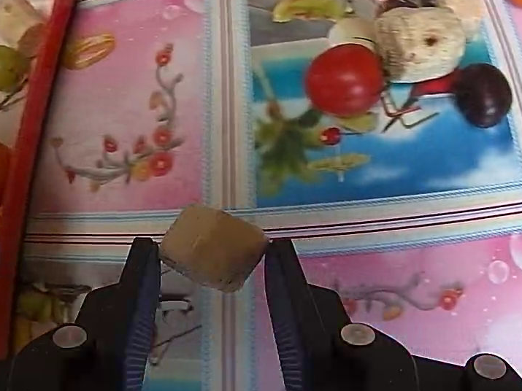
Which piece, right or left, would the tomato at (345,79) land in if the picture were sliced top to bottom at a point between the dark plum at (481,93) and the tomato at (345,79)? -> left
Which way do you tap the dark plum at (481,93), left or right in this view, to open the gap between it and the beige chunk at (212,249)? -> right
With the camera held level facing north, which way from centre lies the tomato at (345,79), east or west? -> east
